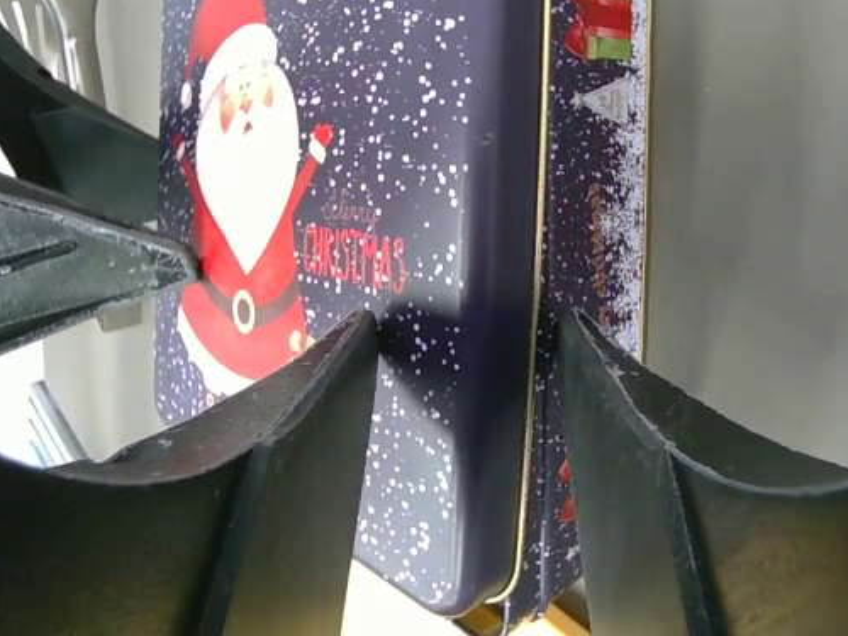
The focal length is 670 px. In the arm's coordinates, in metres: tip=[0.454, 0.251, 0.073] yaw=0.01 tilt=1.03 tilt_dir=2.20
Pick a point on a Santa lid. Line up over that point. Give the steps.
Santa lid: pixel (233, 38)
Spot straight below the gripper: (466, 324)
Gap right in the image ≈ -0.081 m
Gap up in the image ≈ 0.071 m
Image right, in the arm's axes = (cos(yaw), sin(yaw)) = (cos(0.01), sin(0.01)) = (1.000, 0.010)
Image up, in the arm's axes = (-sin(yaw), cos(yaw)) = (-0.010, 1.000)
Move = gap right × image right + gap up × image up = -0.081 × (1.000, 0.010) + 0.071 × (-0.010, 1.000) = (-0.082, 0.070) m
Target = tip + move = (0.454, 0.251) + (-0.082, 0.070) = (0.372, 0.321) m
Distance to move = √((-0.082)² + 0.070²) = 0.108 m
Lined up already (within 0.02 m)? 0.108 ≥ 0.02, so no
